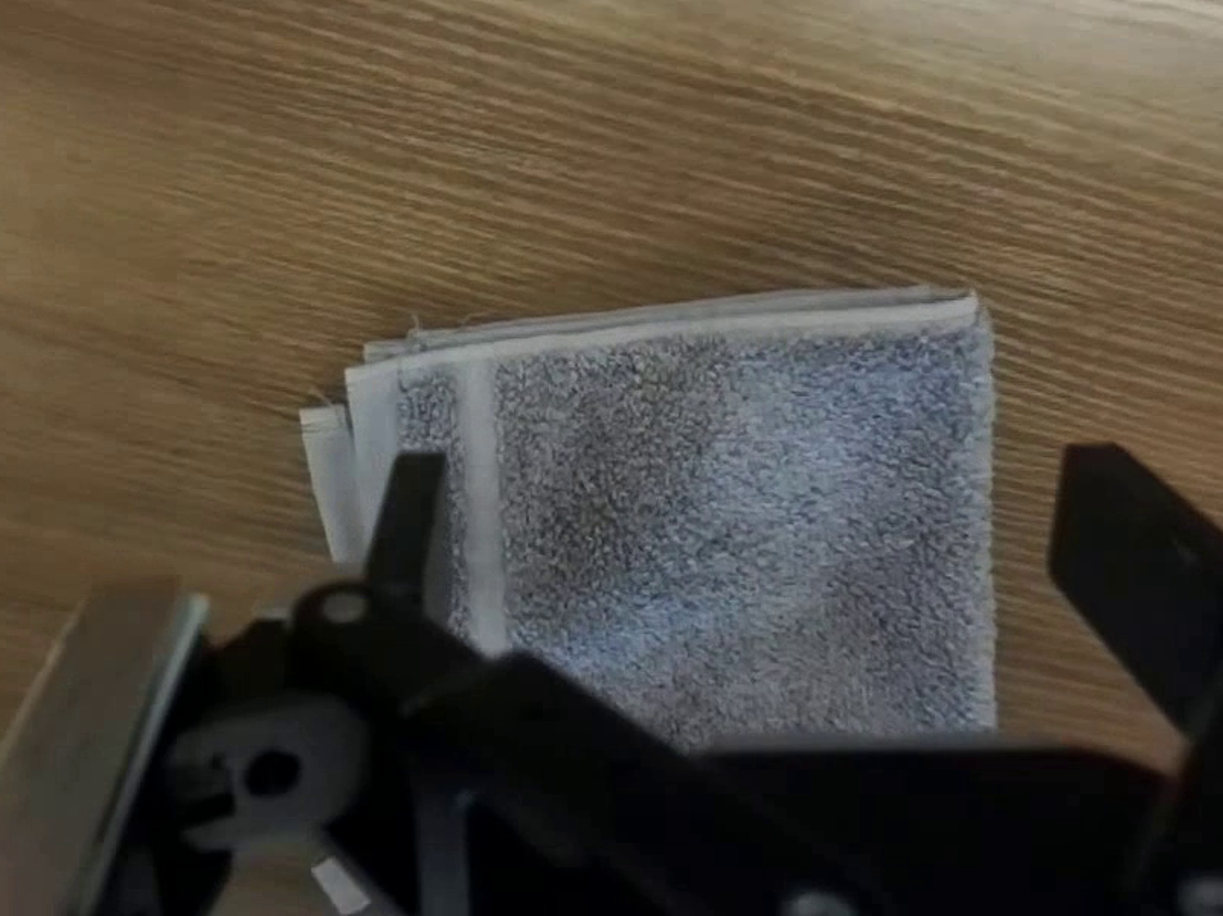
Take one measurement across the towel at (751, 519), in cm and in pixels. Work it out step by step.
Actual span ≈ 18.8 cm
Opposite edges: (329, 543), (990, 506)
Apparent span = √((990 − 329)² + (543 − 506)²) = 662 px
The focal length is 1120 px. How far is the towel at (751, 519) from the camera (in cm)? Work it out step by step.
Depth = focal length × actual span / apparent span = 1120 × 18.8 / 662 = 31.8 cm
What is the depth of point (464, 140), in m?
0.311
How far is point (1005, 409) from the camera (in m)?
0.317
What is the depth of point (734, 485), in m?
0.312
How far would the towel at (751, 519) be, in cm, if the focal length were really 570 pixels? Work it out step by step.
Depth = focal length × actual span / apparent span = 570 × 18.8 / 662 = 16.2 cm
